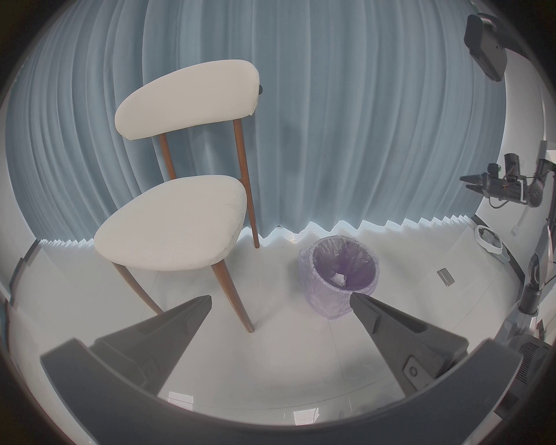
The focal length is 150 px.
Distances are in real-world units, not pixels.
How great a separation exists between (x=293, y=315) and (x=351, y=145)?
784 mm

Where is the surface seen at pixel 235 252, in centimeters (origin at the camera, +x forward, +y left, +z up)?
(85.8, 25.3, -17.4)

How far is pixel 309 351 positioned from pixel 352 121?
0.93 meters

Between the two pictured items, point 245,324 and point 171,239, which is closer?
point 171,239

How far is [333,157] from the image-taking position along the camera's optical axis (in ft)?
2.23

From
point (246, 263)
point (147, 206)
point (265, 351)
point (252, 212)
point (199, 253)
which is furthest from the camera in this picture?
point (246, 263)

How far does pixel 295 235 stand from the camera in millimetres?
922

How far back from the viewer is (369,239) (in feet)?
2.88

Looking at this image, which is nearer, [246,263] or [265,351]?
[265,351]

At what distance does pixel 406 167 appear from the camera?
654 mm

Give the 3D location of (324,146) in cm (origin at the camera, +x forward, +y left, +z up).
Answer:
(63.3, -21.3, 35.4)

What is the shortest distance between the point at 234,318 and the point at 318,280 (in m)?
0.41

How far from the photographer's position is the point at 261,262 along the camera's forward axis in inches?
31.57

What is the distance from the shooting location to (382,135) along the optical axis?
0.56 m

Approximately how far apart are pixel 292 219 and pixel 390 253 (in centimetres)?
63.2

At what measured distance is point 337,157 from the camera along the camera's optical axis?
2.204ft

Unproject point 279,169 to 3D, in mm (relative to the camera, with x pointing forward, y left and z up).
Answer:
(670, -4, 249)

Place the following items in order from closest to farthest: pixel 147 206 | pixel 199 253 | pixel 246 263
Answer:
1. pixel 199 253
2. pixel 147 206
3. pixel 246 263

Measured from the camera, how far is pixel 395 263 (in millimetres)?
709

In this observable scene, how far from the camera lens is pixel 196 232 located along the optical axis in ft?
0.98

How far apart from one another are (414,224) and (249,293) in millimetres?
1301

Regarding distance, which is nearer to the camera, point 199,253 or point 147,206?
point 199,253

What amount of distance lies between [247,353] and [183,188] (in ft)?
2.08
